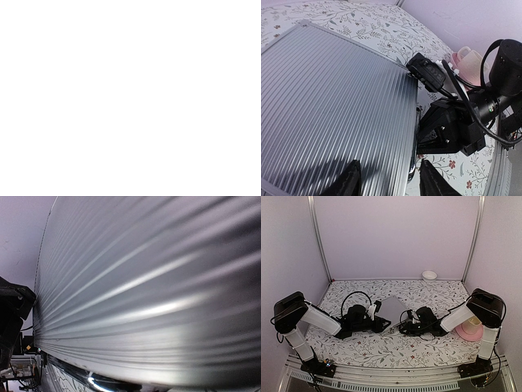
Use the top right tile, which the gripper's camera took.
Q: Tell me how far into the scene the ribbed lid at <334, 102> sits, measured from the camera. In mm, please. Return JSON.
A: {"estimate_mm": 125}
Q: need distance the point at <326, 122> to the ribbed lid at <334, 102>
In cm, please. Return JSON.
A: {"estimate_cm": 2.3}
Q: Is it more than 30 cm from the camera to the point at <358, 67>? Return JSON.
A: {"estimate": false}
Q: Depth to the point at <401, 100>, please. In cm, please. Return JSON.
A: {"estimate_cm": 16.0}
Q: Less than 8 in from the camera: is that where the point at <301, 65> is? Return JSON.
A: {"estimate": true}
